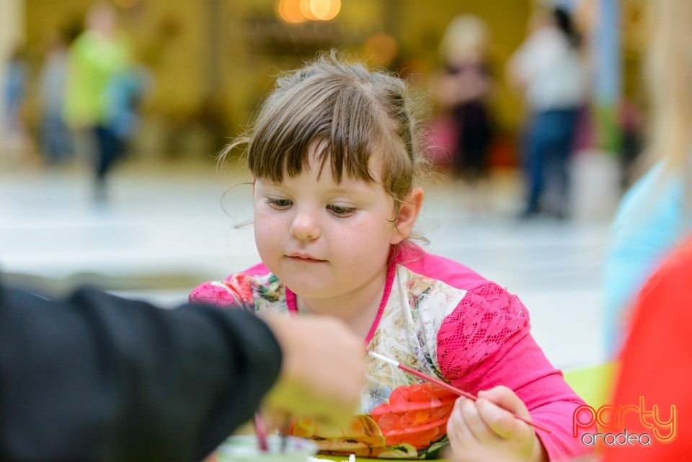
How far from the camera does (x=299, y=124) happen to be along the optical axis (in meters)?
2.83

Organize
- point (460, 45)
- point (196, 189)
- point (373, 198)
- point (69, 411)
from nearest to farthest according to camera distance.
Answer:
point (69, 411)
point (373, 198)
point (460, 45)
point (196, 189)

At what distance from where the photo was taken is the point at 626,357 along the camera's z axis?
134 cm

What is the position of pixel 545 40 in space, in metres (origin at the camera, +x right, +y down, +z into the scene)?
(1.54, -1.47, 13.51)

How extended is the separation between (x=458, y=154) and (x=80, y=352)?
14.1m

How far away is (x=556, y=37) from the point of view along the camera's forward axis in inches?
526

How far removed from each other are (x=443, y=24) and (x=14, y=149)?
34.1ft

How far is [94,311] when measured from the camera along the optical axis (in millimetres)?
1319

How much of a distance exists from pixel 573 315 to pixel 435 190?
4253mm

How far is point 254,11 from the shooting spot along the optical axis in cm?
3435

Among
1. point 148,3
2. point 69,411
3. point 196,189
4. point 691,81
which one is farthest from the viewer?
point 148,3

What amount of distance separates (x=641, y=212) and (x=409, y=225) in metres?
0.47

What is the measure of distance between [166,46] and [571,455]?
104 ft

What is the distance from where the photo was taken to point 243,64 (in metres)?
34.6

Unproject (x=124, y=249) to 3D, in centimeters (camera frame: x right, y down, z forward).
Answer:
(-142, 12, 1119)

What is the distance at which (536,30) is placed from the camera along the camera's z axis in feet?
47.1

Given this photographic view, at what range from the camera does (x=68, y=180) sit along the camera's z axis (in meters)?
22.8

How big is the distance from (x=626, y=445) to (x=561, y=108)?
12.2 meters

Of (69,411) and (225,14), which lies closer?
(69,411)

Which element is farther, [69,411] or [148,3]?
[148,3]

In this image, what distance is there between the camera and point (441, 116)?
1659 cm

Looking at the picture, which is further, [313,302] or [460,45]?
[460,45]

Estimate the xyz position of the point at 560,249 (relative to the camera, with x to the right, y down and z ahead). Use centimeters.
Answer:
(142, 12, 1158)
